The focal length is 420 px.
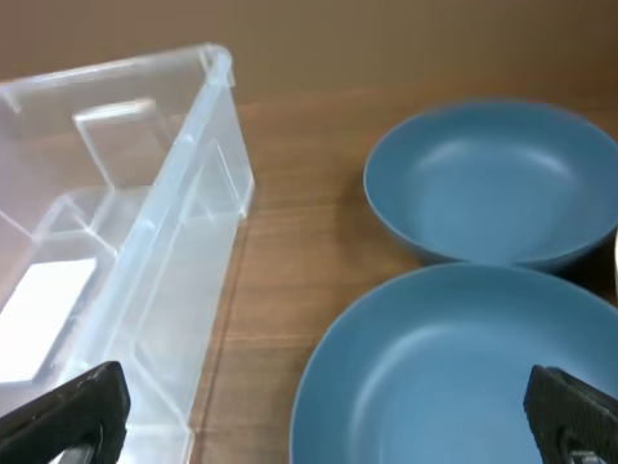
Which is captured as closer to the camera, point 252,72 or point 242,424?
point 242,424

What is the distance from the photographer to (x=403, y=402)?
10.13 inches

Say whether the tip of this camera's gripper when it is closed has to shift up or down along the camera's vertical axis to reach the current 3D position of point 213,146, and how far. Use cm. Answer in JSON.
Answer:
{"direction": "up", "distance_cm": 10.1}

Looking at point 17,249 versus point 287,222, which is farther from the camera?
point 17,249

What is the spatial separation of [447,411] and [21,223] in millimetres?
441

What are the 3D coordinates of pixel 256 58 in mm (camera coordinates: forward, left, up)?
(547, 67, 226)

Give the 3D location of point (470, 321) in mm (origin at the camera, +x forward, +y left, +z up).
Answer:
(272, -108, -60)

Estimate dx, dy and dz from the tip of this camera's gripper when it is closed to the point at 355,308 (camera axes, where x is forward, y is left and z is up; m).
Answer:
(0.165, -0.023, -0.013)

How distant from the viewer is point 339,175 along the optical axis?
433 mm

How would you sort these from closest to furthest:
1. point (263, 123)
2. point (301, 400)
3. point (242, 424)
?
point (301, 400), point (242, 424), point (263, 123)

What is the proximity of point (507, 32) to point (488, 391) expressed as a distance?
0.444 m

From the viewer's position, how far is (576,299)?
0.774 feet

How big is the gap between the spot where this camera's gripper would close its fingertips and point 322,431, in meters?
0.159

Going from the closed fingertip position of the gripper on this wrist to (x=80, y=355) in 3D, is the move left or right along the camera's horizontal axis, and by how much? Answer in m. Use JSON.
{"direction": "left", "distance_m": 0.101}

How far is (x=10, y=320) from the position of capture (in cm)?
38.5

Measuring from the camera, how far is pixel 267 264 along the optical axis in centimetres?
36.8

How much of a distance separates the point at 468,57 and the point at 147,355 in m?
0.503

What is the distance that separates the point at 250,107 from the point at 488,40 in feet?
1.058

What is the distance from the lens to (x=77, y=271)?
412mm

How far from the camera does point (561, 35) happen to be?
0.493 m

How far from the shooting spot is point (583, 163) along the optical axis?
33.0cm

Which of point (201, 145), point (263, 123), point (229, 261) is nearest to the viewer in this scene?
point (201, 145)

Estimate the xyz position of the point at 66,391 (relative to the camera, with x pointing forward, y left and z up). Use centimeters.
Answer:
(7.8, 4.4, -2.9)

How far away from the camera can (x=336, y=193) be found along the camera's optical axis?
41.3 cm

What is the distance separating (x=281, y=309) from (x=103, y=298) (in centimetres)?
15.2

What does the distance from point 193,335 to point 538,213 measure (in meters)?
0.288

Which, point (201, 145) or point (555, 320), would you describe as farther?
point (201, 145)
